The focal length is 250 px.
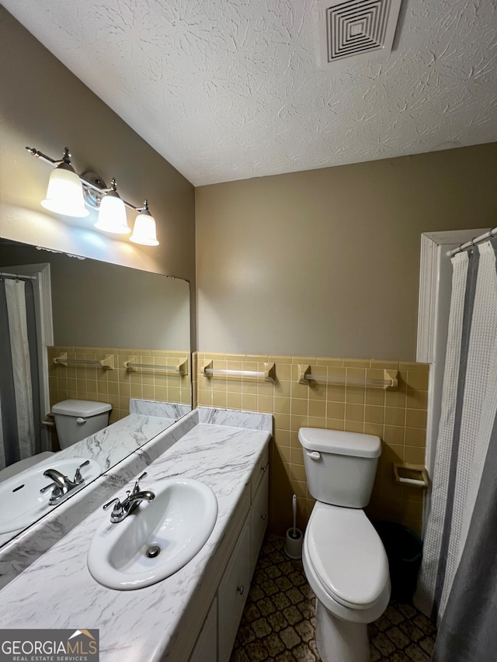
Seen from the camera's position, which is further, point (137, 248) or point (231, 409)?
point (231, 409)

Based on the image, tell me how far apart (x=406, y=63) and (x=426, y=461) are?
6.02 ft

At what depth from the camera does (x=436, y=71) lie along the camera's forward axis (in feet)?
3.04

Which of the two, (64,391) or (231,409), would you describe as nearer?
(64,391)

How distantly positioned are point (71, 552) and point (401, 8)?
190 cm

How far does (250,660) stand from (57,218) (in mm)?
1965

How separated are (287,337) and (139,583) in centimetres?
127

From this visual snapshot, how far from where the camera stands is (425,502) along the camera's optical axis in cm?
147

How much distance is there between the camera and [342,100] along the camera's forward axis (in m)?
1.06

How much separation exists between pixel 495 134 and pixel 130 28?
5.39 ft

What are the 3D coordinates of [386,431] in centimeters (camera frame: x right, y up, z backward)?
(81, -59, -150)

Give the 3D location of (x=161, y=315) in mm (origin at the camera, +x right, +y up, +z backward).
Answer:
(-521, 93, -1533)

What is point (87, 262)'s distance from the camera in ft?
3.42

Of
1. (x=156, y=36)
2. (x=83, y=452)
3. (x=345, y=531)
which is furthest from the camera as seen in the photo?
(x=345, y=531)

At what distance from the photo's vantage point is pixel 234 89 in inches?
40.2

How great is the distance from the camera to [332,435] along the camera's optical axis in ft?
4.89

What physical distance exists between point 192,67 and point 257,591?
244 centimetres

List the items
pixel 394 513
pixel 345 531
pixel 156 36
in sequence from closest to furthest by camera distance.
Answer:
1. pixel 156 36
2. pixel 345 531
3. pixel 394 513

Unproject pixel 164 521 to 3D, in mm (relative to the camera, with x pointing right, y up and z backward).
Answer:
(-349, -790, -1054)

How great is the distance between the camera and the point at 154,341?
4.89ft

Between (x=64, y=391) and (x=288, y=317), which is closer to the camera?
(x=64, y=391)

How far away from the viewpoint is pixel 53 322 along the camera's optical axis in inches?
37.3

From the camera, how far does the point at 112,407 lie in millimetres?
1206
